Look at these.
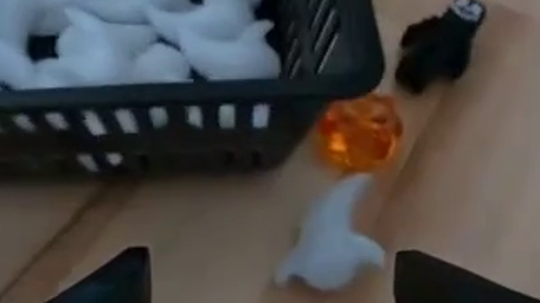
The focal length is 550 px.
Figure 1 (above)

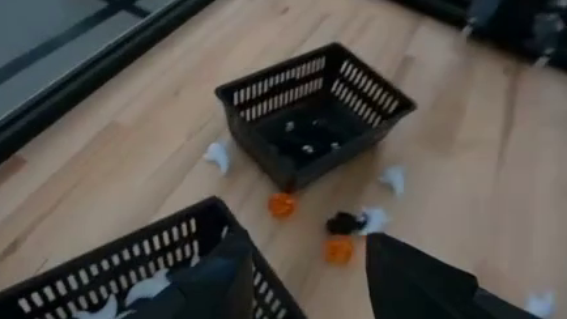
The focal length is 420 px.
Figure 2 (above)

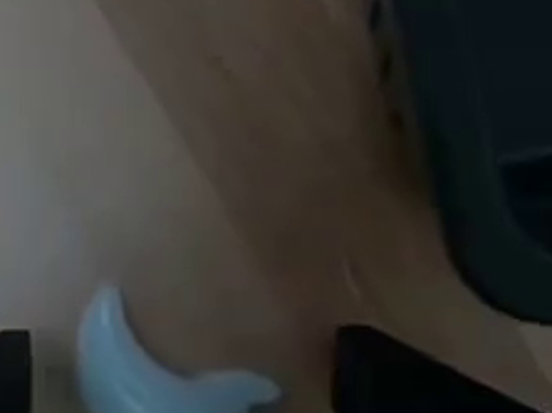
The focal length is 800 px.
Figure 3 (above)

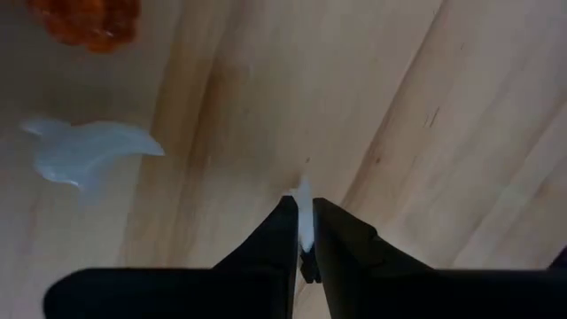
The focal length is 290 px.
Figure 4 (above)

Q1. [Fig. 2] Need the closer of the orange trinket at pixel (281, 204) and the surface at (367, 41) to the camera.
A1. the orange trinket at pixel (281, 204)

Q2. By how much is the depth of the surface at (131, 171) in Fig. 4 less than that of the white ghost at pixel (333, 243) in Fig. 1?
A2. 3.7 cm

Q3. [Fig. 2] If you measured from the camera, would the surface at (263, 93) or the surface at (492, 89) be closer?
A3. the surface at (263, 93)

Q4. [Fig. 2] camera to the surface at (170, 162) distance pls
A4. 37.4 cm

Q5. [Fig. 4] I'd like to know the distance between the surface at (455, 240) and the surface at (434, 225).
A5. 3.6 cm

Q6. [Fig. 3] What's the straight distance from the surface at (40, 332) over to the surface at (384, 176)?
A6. 5.2 cm

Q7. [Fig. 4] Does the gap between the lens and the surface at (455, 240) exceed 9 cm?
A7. yes

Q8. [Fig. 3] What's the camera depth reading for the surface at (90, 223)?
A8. 11.0 cm

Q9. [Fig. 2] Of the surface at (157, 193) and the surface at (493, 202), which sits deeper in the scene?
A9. the surface at (493, 202)

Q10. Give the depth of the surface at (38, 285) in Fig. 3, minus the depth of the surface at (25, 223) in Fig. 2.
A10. -20.4 cm

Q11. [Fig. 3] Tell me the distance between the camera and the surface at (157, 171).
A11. 11.2 cm

